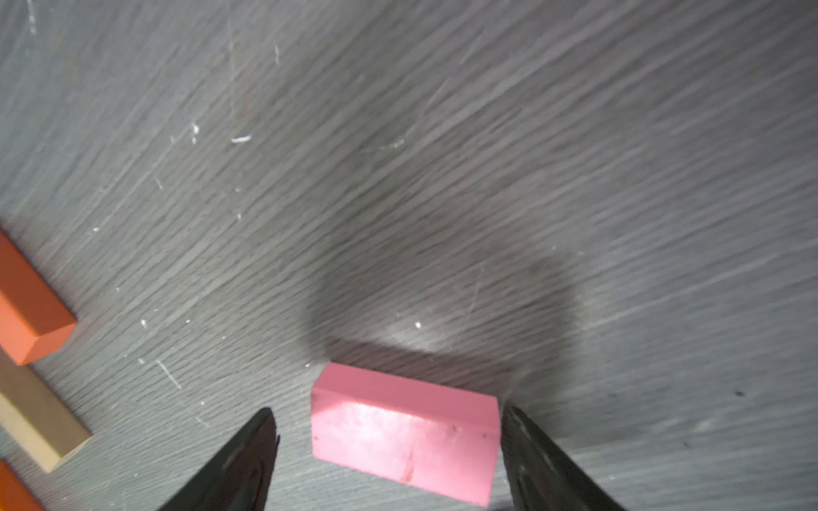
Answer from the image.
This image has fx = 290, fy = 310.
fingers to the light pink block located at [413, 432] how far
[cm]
1.0

